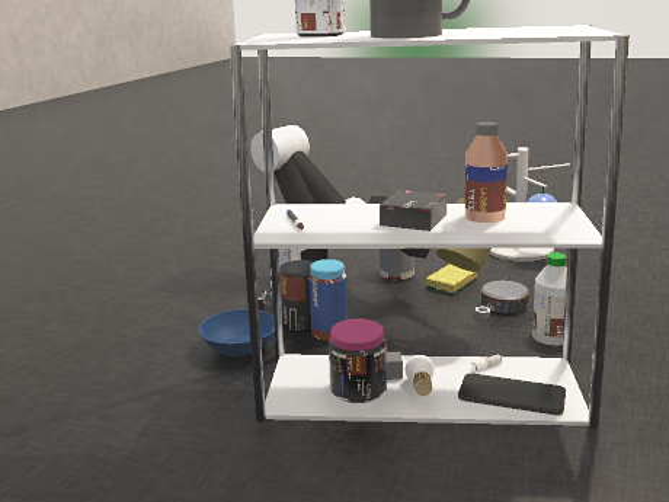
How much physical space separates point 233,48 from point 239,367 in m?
0.538

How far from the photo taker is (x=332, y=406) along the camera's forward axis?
1.083 metres

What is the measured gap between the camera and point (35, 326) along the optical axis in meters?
1.378

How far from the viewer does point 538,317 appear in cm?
124.7

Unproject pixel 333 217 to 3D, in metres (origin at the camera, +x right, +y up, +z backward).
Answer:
(-0.001, 0.049, -1.074)

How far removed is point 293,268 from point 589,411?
0.537m

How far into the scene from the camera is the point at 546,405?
3.454ft

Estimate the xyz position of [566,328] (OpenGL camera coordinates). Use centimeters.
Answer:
(35.9, -11.8, -116.8)

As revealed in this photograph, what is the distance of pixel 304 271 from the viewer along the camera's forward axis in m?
1.292

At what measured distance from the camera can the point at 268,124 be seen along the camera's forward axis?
109.6 cm

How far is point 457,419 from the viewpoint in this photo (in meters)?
1.044

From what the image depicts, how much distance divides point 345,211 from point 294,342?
295 mm

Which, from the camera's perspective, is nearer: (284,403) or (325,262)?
(284,403)

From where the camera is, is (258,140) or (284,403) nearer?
(284,403)

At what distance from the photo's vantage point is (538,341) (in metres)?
1.259

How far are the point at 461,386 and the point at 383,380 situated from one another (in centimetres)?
11.7

